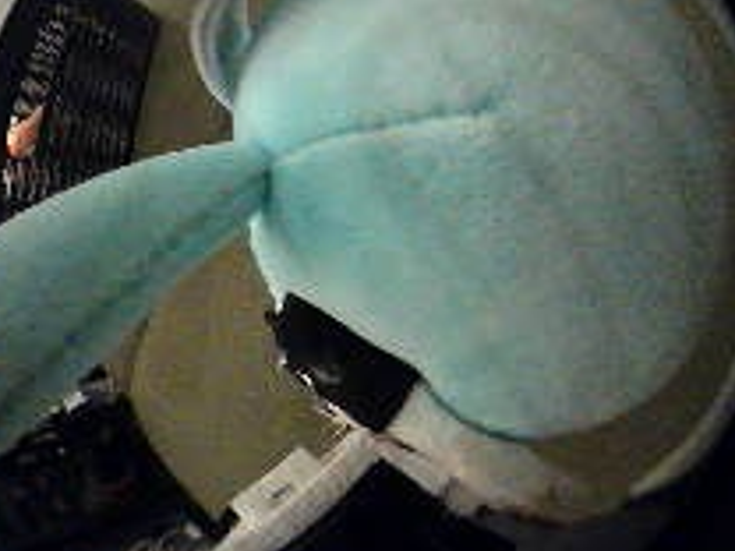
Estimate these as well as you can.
The point at column 171, row 386 and the point at column 227, row 284: which is further from the camera?

The point at column 171, row 386

Is the point at column 111, row 58 nearer to the camera than the point at column 150, row 383, or the other way round?

The point at column 111, row 58

Quick one: depth of the point at column 164, row 429? Measure in meters. No need to be exact.

Around 0.19 meters

Is the point at column 199, row 330 less than 0.3 meters out from the lens? (yes/no)

Yes

Can you measure the point at column 83, row 30 to the point at column 150, row 383? Measure in meters. No need to be exact.

Around 0.32 meters

